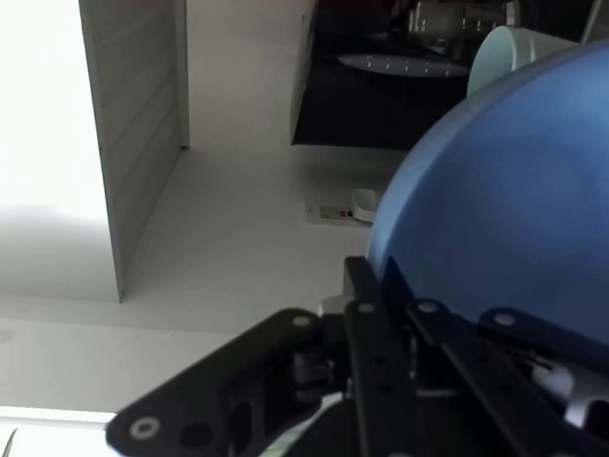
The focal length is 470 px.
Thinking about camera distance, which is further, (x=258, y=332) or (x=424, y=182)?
(x=424, y=182)

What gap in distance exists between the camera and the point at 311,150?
0.785m

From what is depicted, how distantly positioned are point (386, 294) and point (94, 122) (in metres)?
0.290

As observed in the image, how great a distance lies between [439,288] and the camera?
0.611 ft

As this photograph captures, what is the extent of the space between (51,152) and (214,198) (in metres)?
0.288

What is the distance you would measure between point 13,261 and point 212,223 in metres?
0.228

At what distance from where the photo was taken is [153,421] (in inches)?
3.32

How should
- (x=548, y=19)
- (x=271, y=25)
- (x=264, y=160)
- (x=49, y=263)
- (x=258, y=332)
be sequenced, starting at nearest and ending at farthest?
(x=258, y=332) < (x=49, y=263) < (x=548, y=19) < (x=264, y=160) < (x=271, y=25)

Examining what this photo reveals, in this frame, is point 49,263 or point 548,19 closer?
point 49,263

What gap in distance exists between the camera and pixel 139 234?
1.737ft

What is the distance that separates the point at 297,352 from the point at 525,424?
0.052 metres

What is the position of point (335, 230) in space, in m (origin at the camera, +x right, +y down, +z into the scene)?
(0.039, 0.002, 0.593)

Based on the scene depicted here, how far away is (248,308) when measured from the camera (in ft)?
1.494

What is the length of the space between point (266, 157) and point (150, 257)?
30.4 centimetres

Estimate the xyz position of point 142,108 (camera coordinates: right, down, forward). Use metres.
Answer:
(-0.175, -0.129, 0.496)

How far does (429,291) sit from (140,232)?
41.9 centimetres

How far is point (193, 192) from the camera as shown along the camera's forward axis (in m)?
0.638

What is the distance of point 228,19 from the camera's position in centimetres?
130.5

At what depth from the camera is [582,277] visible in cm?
19.4

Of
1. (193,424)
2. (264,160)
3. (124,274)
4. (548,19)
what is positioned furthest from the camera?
(264,160)

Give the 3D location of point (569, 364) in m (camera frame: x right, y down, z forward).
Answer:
(0.059, 0.030, 0.106)

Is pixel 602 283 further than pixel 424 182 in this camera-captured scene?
Yes

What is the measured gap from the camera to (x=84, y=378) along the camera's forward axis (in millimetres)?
350
